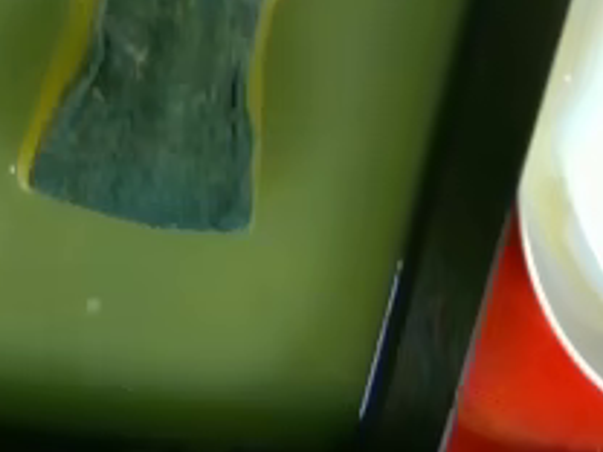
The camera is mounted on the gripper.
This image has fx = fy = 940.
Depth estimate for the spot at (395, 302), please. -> approximately 0.25 m
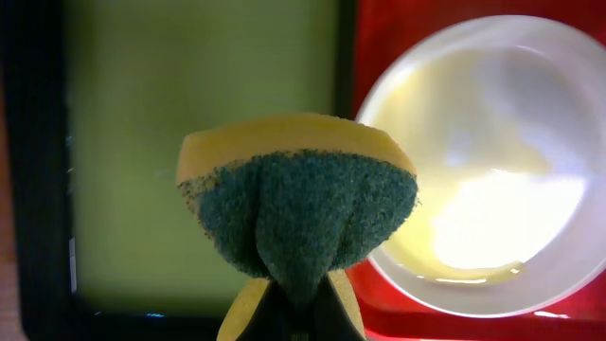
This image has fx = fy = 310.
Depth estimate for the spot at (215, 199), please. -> approximately 0.07 m
